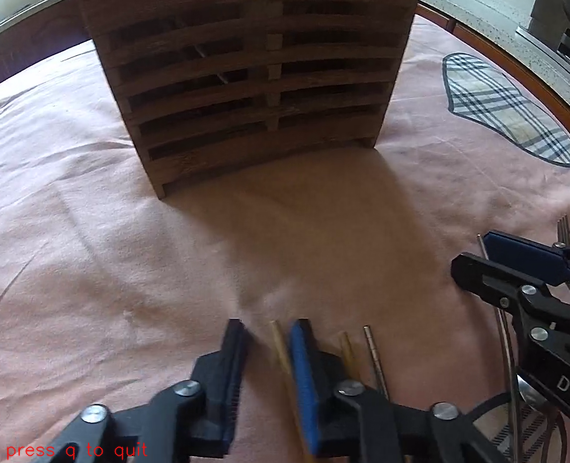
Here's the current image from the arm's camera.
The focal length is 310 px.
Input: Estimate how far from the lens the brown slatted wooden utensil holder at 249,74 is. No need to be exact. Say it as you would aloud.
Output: five inches
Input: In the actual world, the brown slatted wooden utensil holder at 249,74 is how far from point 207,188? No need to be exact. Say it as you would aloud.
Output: three inches
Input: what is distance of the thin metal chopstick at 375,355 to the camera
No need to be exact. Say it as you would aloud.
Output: five inches
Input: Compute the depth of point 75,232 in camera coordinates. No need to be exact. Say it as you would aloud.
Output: six inches
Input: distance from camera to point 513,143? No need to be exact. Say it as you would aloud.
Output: nine inches
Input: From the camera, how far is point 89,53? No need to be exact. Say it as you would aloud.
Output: twelve inches
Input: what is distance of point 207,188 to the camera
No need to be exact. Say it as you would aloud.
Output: six inches
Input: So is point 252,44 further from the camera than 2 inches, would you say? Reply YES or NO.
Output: YES
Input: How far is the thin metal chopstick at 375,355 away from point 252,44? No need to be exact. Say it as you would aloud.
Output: five inches
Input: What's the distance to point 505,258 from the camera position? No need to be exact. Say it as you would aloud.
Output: six inches
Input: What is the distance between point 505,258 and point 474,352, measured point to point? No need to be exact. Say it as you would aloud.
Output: two inches
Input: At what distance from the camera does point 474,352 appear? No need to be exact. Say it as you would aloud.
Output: five inches
